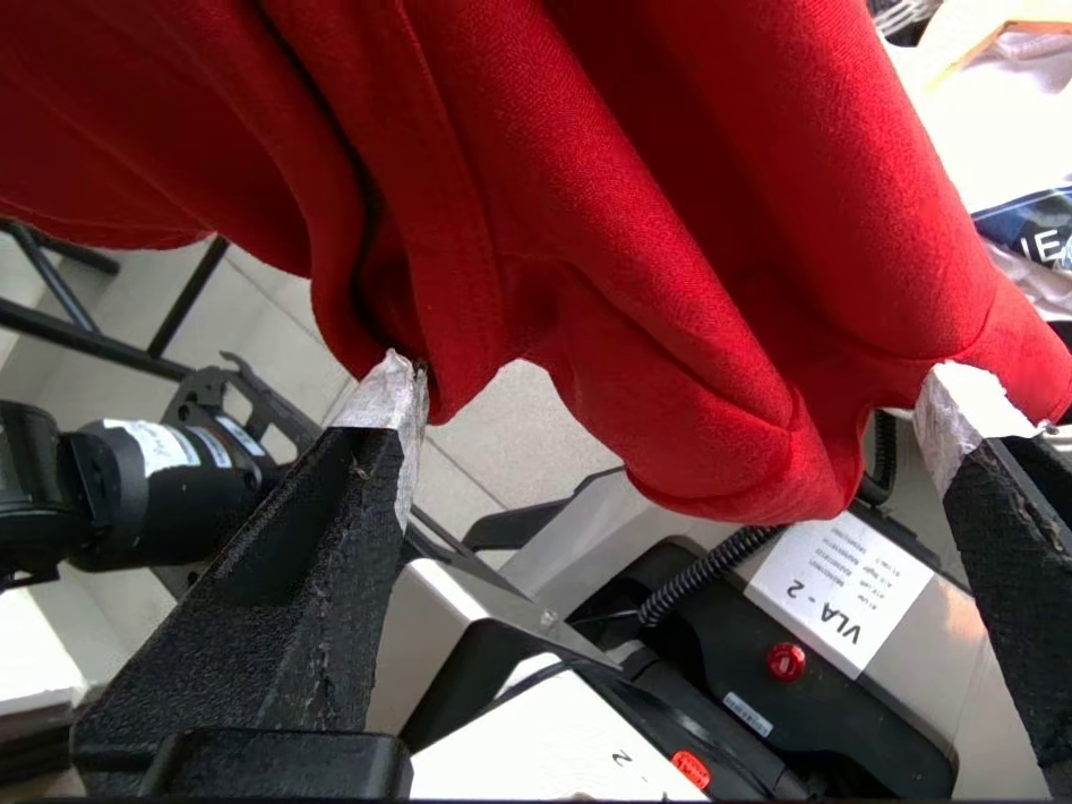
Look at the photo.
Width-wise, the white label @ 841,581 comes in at 101 millimeters.
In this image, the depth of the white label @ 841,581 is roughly 540 millimeters.
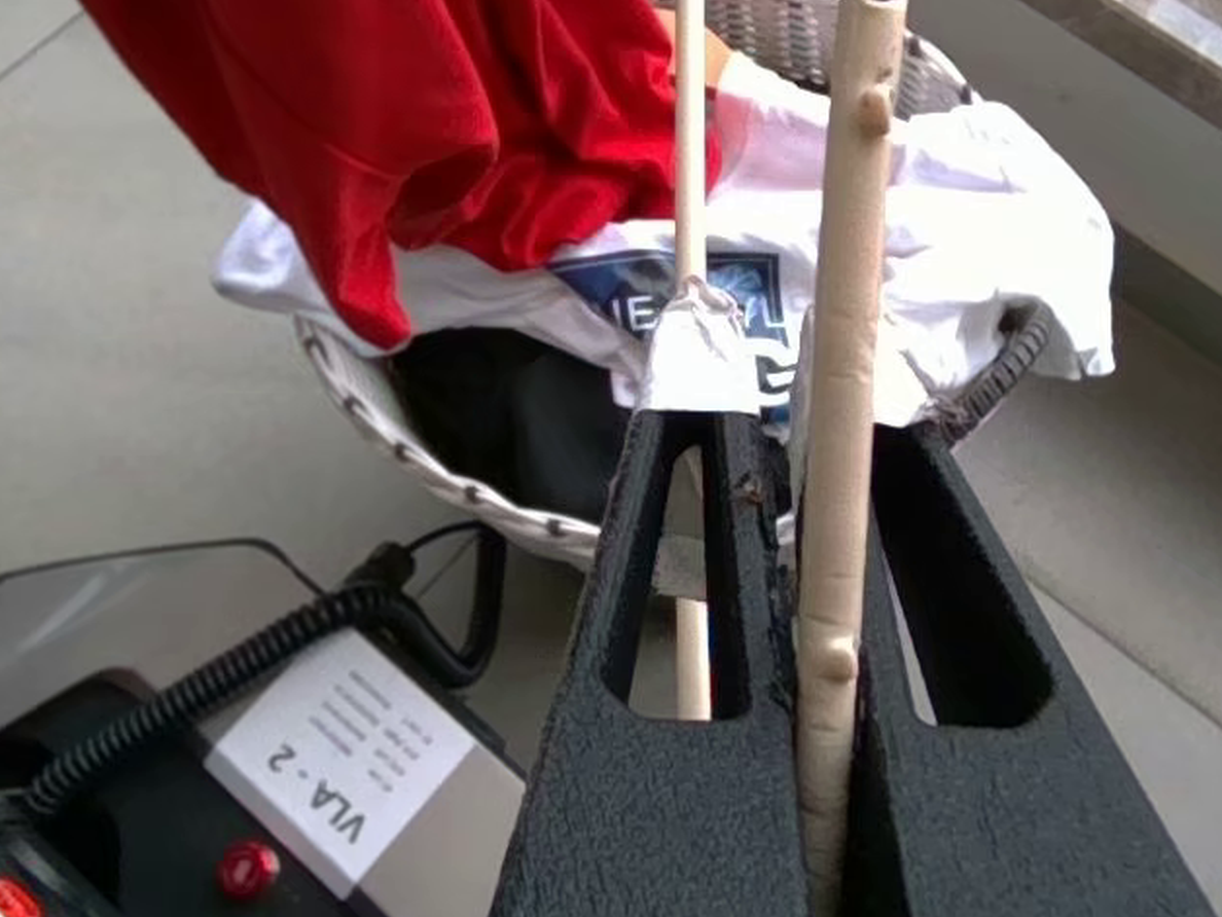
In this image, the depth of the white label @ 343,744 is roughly 637 millimeters.
